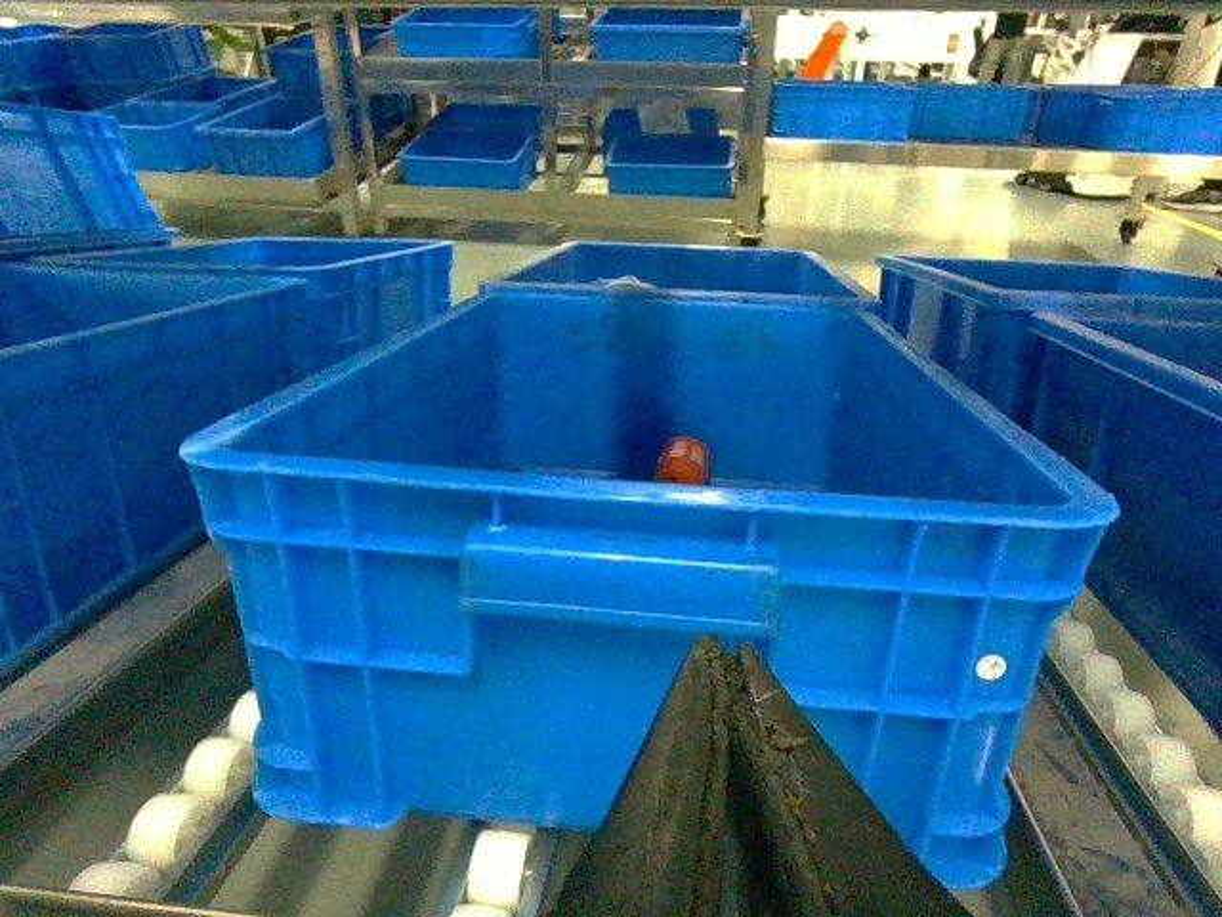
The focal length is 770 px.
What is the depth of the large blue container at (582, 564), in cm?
27.2
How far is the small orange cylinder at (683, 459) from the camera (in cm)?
65.5
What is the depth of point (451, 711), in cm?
30.1
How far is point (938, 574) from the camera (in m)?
0.25
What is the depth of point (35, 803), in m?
0.35
